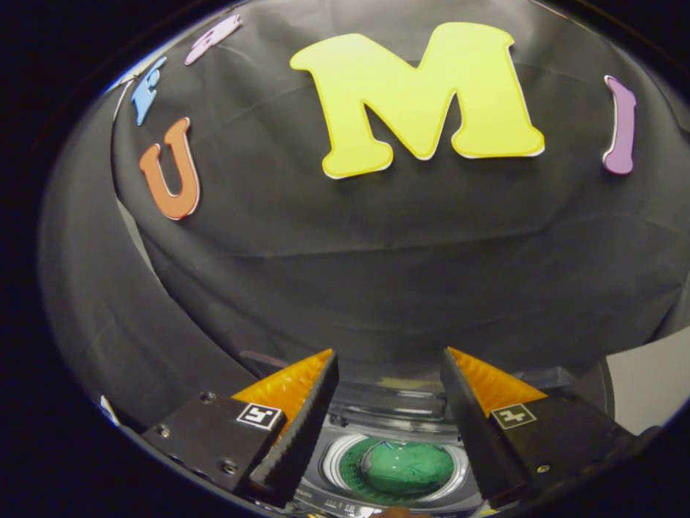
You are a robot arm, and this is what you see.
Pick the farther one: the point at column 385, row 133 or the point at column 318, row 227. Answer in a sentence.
I'd go with the point at column 318, row 227.

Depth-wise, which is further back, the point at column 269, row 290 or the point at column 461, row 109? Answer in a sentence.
It would be the point at column 269, row 290.

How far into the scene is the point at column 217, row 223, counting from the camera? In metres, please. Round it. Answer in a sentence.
Its depth is about 0.53m.

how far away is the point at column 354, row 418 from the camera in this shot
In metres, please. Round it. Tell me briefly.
Looks like 0.32m.

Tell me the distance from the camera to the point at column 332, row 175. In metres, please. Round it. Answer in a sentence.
It's about 0.39m away.

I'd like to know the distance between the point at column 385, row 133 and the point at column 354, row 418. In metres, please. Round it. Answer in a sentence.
The distance is about 0.54m.

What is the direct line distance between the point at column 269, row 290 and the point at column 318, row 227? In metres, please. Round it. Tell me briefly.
Best guess: 0.28m.

